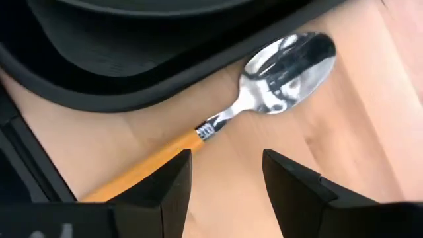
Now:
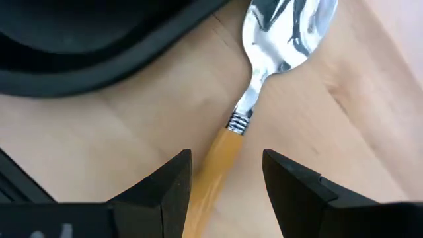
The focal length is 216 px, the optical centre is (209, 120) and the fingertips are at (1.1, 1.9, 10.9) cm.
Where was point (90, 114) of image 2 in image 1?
[113, 128]
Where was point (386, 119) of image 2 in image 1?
[352, 174]
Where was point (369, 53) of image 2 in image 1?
[344, 116]
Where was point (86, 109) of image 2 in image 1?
[111, 124]
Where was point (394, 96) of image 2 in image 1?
[361, 156]
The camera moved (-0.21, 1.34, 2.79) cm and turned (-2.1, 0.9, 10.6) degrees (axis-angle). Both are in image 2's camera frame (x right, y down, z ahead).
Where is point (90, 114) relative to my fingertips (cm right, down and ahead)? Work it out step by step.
Same point in image 1: (113, 128)
Lens distortion: small
Without the rotation = (113, 128) rotated by (2.1, -0.9, -10.6) degrees = (112, 138)
Shift in y = 138 - 114 = 24 px
Pixels from centre = 138 - 120 = 18 px
Depth = (focal length * move down - pixels from centre * move ahead) / shift = (216 * 1.34 - 18 * 2.79) / 24 = (289.44 - 50.22) / 24 = 239.22 / 24 = 10.0 cm
Right of the camera = (x - centre x) * depth / focal length = (90 - 209) * 10.0 / 216 = -5.5 cm
Down from the camera = (y - centre y) * depth / focal length = (114 - 120) * 10.0 / 216 = -0.3 cm
Offset = (right, down, depth) - fingertips = (-5.5, -0.3, 10.0) - (1.1, 1.9, 10.9) = (-6.6, -2.2, -0.9) cm
Is that point where the fingertips would close? no
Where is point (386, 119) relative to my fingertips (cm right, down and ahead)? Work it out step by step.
Same point in image 1: (352, 174)
Lens distortion: small
Without the rotation = (352, 174) rotated by (2.1, -0.9, -10.6) degrees = (353, 139)
Shift in x = 353 - 386 = -33 px
Pixels from centre = 353 - 209 = 144 px
Depth = (focal length * move right - pixels from centre * move ahead) / shift = (216 * (-0.21) - 144 * 2.79) / (-33) = (-45.36 - 401.76) / (-33) = -447.12 / (-33) = 13.5 cm
Right of the camera: about 11.3 cm
Down from the camera: about -0.1 cm
Offset = (right, down, depth) - fingertips = (11.3, -0.1, 13.5) - (1.1, 1.9, 10.9) = (10.2, -2.0, 2.6) cm
Is that point where the fingertips would close? no
